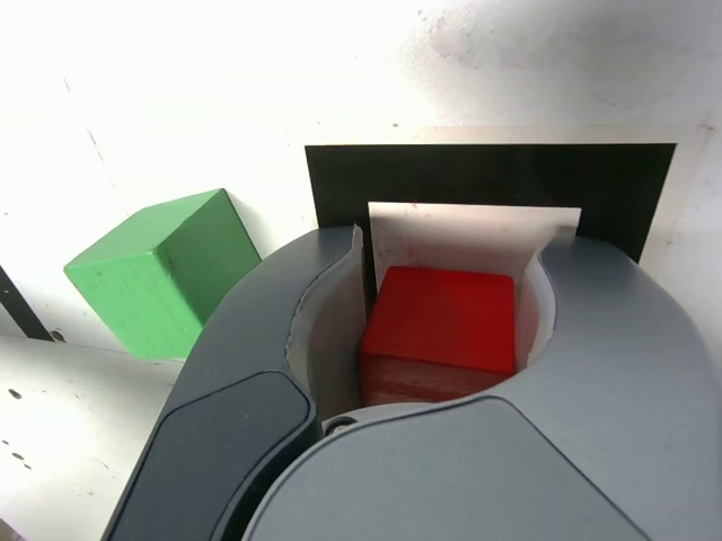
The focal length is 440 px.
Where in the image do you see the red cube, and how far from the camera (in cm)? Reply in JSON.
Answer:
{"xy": [445, 328], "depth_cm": 12.3}

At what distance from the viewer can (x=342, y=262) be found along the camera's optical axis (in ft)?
0.337

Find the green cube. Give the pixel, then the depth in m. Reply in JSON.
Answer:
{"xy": [165, 272], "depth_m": 0.123}

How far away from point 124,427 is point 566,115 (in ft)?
0.993

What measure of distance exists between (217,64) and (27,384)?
0.888 ft

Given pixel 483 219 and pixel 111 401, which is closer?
pixel 483 219

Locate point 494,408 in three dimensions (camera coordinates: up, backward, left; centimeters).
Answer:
(-1.9, -6.1, -1.9)

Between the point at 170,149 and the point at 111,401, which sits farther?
the point at 111,401

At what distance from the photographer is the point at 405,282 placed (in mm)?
141

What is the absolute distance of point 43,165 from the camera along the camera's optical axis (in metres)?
0.166

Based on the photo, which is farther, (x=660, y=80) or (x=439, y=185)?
(x=439, y=185)

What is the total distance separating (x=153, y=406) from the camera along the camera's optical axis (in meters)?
0.256

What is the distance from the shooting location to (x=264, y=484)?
2.43 inches

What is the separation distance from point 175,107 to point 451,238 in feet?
0.315

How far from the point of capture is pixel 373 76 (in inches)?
4.58

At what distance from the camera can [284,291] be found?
0.306 ft

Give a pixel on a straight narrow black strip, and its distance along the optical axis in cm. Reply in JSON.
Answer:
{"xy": [24, 306], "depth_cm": 22.8}

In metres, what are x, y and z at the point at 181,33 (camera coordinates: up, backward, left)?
(0.067, -0.123, 0.050)

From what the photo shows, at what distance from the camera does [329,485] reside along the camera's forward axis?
5.5cm
